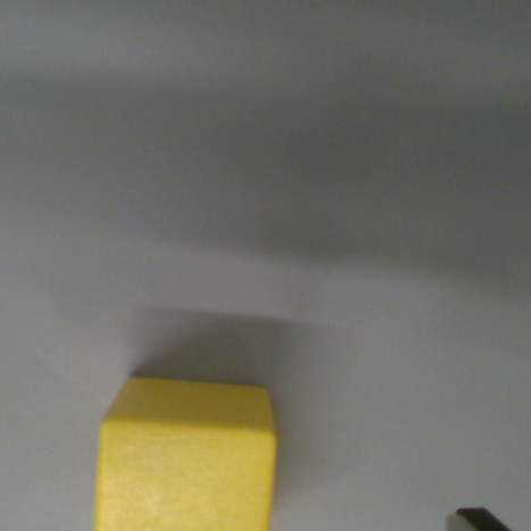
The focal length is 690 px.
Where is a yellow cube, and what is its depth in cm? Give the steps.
Pixel: (186, 445)
Edges: (98, 461), (273, 470)
Span in pixels = √((273 - 98)² + (470 - 461)²) = 175 px
True span ≈ 4.3 cm
Depth = focal length × true span / span in pixels = 690 × 4.3 / 175 = 17.0 cm
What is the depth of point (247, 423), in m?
0.176
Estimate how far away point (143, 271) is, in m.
0.207
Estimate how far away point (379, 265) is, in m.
0.206
